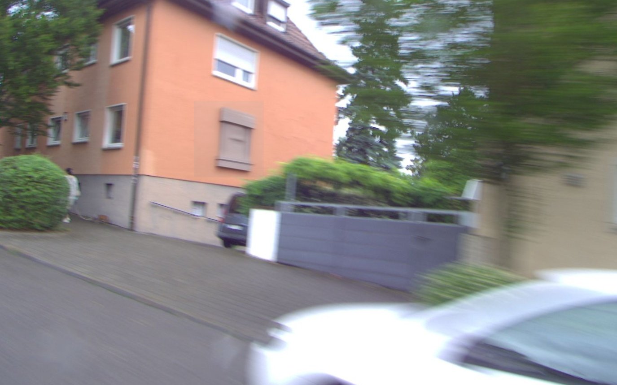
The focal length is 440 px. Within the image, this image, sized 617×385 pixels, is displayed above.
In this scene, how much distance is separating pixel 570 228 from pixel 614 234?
636mm

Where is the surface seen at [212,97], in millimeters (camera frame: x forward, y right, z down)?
(16057, -3424, -3248)

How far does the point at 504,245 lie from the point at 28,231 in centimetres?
1137

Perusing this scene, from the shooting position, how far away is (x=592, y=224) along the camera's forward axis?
7212 millimetres

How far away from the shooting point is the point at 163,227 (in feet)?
48.1

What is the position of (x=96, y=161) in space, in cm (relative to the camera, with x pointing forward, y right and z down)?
(1620, -764, -107)

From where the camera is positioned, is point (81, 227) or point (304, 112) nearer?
point (81, 227)

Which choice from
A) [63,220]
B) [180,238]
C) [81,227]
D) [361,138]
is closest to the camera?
[63,220]

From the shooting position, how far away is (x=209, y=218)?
16.0m

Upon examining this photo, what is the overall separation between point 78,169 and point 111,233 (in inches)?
195

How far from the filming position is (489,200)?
26.5 ft

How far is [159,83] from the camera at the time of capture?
14.5 m

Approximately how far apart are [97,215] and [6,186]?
5091mm

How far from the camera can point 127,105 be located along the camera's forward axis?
15.1 metres

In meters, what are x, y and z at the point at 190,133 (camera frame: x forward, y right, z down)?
(15.40, -4.07, -1.93)

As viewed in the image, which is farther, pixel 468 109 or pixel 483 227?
pixel 483 227

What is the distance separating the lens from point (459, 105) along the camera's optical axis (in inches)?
162

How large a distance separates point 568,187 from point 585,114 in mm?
3582

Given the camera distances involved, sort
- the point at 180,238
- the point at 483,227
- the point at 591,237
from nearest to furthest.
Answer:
the point at 591,237, the point at 483,227, the point at 180,238

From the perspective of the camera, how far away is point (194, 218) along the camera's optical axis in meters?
15.7

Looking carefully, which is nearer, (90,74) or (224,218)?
(224,218)

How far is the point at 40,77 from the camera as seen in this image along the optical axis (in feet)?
41.7

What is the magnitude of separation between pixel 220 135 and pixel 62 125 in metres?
6.34
